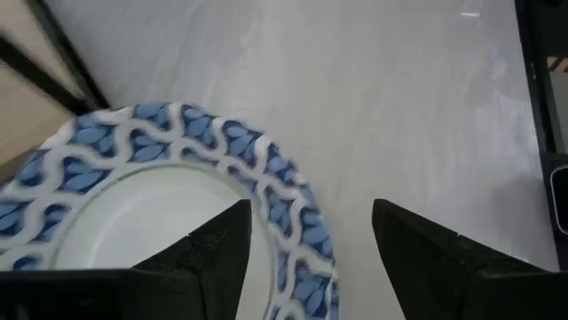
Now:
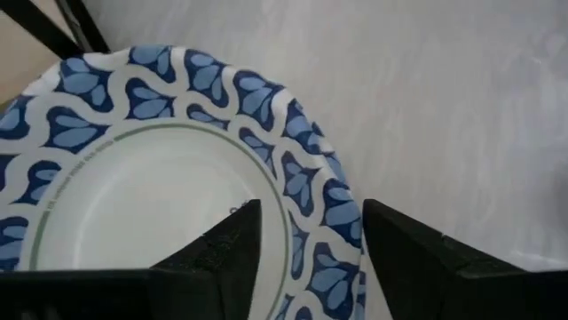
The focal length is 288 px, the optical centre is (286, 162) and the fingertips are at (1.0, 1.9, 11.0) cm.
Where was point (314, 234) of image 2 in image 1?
[294, 251]
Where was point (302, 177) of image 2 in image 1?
[282, 206]
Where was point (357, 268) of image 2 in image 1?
[329, 276]
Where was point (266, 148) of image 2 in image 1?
[251, 183]
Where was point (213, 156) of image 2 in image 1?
[204, 190]
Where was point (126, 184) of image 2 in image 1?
[128, 219]
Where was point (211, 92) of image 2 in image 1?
[202, 137]
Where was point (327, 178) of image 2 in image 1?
[301, 206]
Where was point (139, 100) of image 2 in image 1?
[140, 146]
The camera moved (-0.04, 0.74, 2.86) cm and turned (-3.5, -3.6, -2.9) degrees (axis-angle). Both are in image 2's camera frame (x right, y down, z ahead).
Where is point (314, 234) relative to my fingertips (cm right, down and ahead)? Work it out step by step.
Same point in image 1: (294, 251)
Lens distortion: small
With the camera's turn undone = (294, 251) rotated by (3.5, 3.6, 2.9) degrees = (308, 233)
Shift in x = 308 − 314 = -6 px, too small to triangulate
Depth ≈ 12.3 cm
Right of the camera = (x − centre x) × depth ÷ focal length = (314 − 286) × 12.3 ÷ 288 = 1.2 cm
Down from the camera = (y − centre y) × depth ÷ focal length = (234 − 162) × 12.3 ÷ 288 = 3.1 cm
From the fingertips = (right, down, depth) − fingertips = (1.2, 3.1, 12.3) − (1.0, 1.9, 11.0) = (0.2, 1.2, 1.3) cm
Would the fingertips close on that exact spot? maybe
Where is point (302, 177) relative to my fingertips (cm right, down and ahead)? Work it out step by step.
Same point in image 1: (282, 206)
Lens distortion: small
With the camera's turn undone = (282, 206) rotated by (3.5, 3.6, 2.9) degrees = (298, 188)
Shift in y = 188 − 177 = 11 px
Pixels from centre = 188 − 162 = 26 px
Depth = (focal length × move down − pixels from centre × move ahead) ÷ shift = (288 × 0.74 − 26 × 2.86) ÷ 11 = (213.12 − 74.36) ÷ 11 = 138.76 ÷ 11 = 12.6 cm
Right of the camera = (x − centre x) × depth ÷ focal length = (302 − 286) × 12.6 ÷ 288 = 0.7 cm
Down from the camera = (y − centre y) × depth ÷ focal length = (177 − 162) × 12.6 ÷ 288 = 0.7 cm
From the fingertips = (right, down, depth) − fingertips = (0.7, 0.7, 12.6) − (1.0, 1.9, 11.0) = (-0.3, -1.2, 1.6) cm
Would the fingertips close on that exact spot? no
